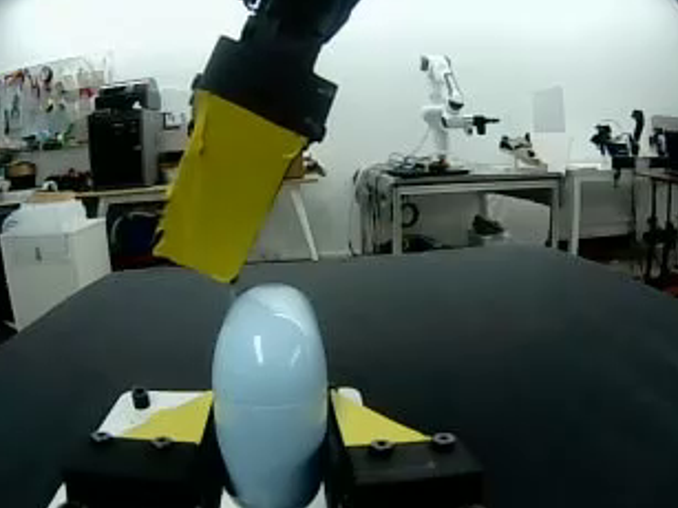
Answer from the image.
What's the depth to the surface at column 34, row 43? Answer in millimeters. Roughly 2678 millimeters.
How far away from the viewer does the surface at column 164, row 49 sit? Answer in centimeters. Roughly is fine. That's 279 centimeters.
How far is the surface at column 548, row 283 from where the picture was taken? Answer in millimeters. The surface at column 548, row 283 sits about 515 millimeters away.
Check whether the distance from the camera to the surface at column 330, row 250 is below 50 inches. Nope.
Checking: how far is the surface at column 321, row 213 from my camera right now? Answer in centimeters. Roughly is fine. Estimated at 309 centimeters.
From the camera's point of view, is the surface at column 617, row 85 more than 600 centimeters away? Nope.
